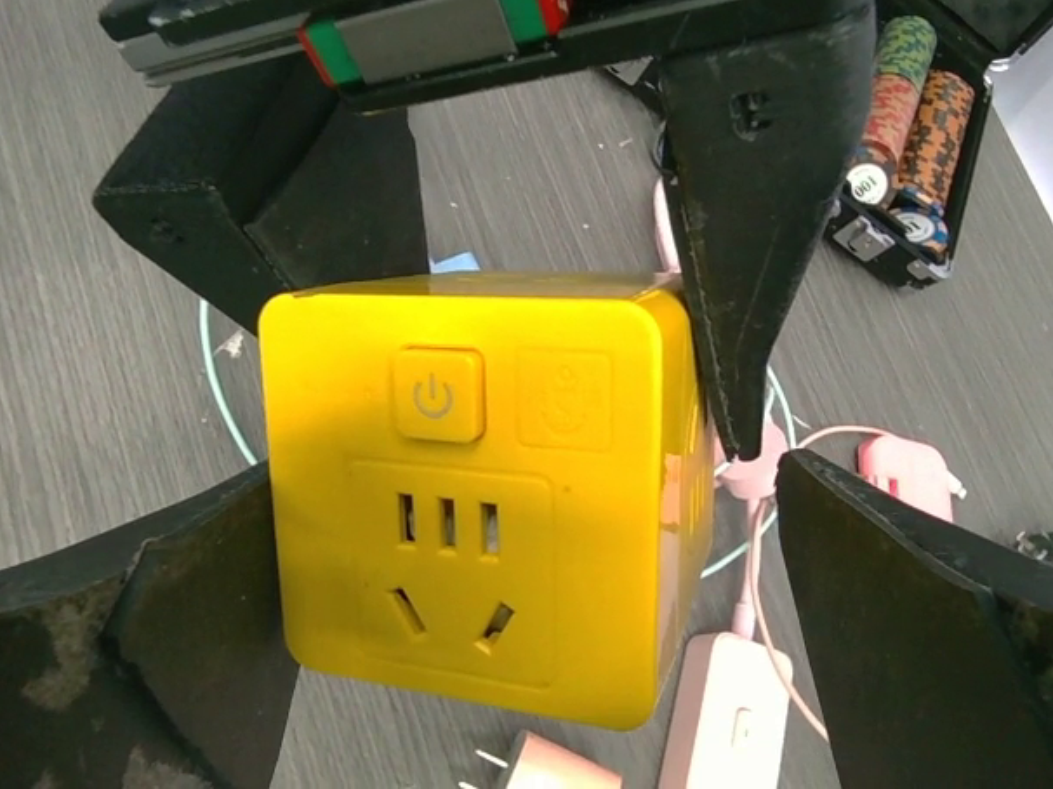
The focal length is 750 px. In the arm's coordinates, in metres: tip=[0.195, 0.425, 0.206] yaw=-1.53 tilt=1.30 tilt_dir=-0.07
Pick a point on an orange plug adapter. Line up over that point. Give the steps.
Orange plug adapter: at (487, 416)
Where the gripper would land: (555, 459)
Error right in the image ≈ -0.027 m
Error up in the image ≈ -0.010 m (measured in the arm's xy plane; from this camera angle, the point appears above the landing spot)
Image right, in the arm's axes = (cos(yaw), sin(yaw)) = (cos(-1.53), sin(-1.53)) = (0.041, -0.999)
Image up, in the arm's axes = (-sin(yaw), cos(yaw)) = (0.999, 0.041)
Move = error right × image right + error up × image up = -0.027 × (0.041, -0.999) + (-0.010) × (0.999, 0.041) = (-0.011, 0.027) m
New position = tip + move = (0.195, 0.425) + (-0.011, 0.027) = (0.184, 0.452) m
Length of the move = √((-0.011)² + 0.027²) = 0.029 m
Lined up before the move (within 0.02 m)? 0.029 ≥ 0.02, so no
